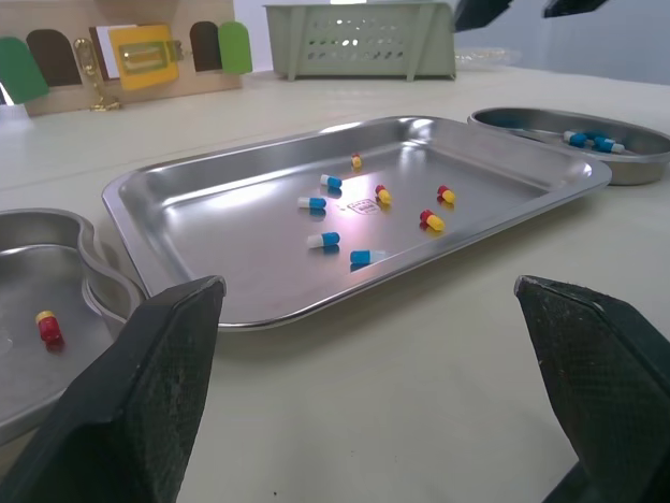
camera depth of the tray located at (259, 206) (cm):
30.2
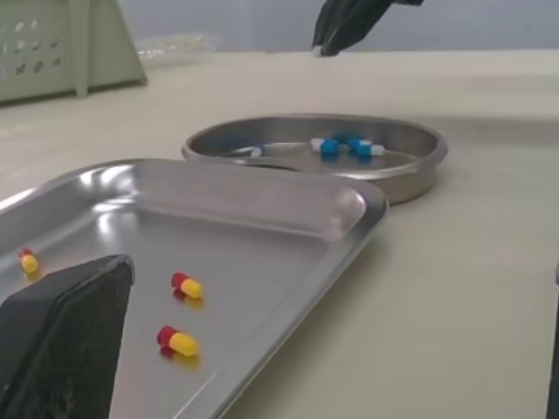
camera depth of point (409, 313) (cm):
26.3
